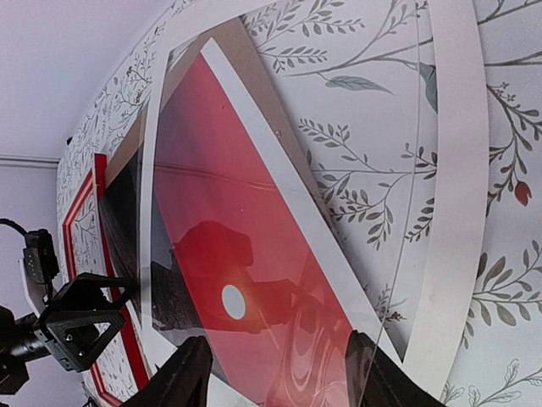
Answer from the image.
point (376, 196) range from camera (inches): 5.5
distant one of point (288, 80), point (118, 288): point (118, 288)
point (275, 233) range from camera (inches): 6.9
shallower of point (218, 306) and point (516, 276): point (516, 276)
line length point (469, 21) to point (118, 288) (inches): 15.8
